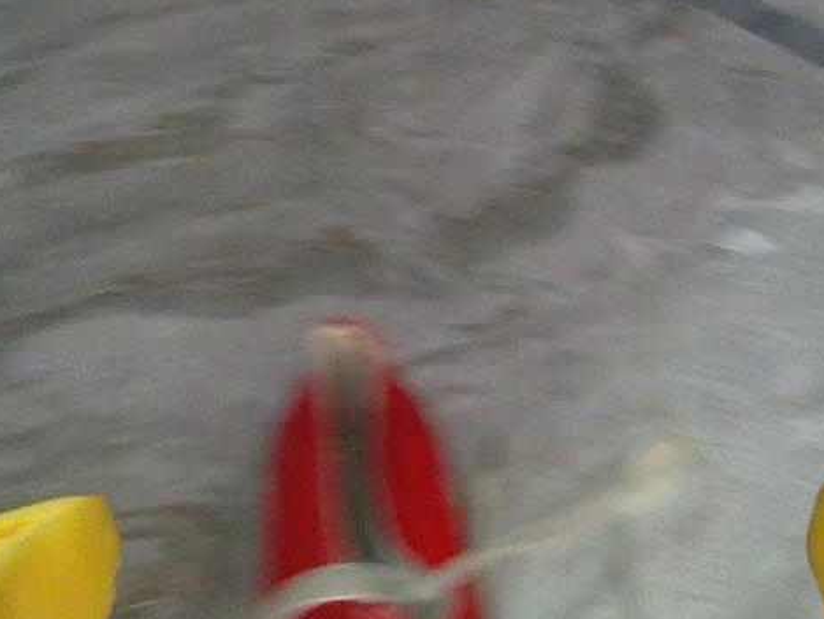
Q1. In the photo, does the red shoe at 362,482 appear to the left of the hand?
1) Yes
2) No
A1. 1

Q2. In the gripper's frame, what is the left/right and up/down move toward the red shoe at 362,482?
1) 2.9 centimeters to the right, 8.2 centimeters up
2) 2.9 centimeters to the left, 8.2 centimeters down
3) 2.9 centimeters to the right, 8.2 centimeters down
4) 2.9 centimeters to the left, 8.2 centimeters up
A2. 2

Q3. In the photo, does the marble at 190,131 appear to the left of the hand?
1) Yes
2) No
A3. 1

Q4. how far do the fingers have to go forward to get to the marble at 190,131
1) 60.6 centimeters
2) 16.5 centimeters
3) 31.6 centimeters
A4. 3

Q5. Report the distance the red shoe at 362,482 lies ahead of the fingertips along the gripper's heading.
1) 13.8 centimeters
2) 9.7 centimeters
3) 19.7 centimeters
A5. 2

